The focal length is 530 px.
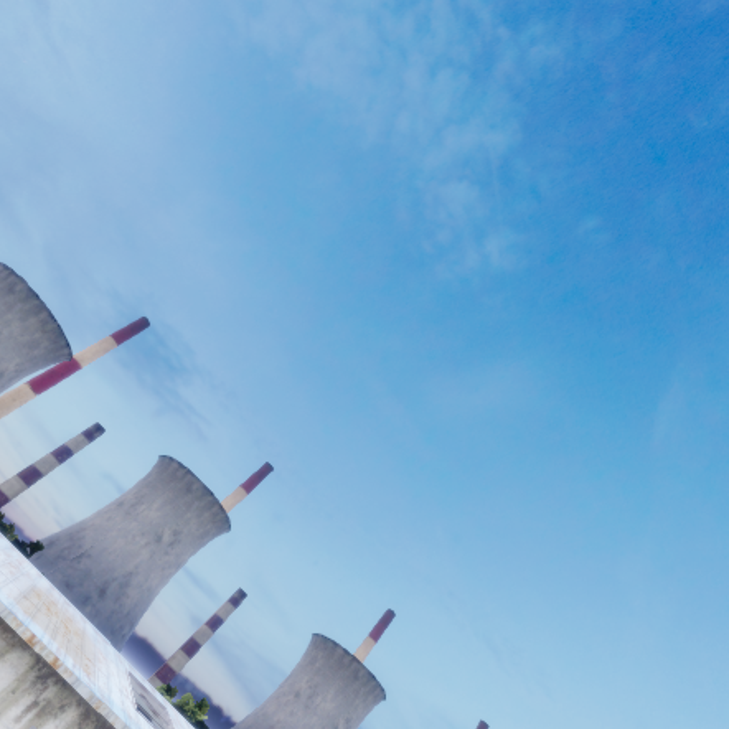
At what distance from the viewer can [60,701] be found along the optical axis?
10.4 metres

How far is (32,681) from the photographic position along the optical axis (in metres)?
10.3

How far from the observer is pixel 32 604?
12473 mm

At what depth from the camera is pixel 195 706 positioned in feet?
161

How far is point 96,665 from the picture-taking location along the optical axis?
12899mm

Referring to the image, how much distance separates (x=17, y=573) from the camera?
1413 centimetres

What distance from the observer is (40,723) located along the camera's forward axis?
10154 mm

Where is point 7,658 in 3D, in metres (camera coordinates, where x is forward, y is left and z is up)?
(10.30, 7.43, -6.18)

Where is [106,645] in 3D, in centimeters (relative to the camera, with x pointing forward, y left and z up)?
(1671, 871, -956)

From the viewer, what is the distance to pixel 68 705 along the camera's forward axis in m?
10.5

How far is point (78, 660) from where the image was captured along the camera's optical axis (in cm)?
1169
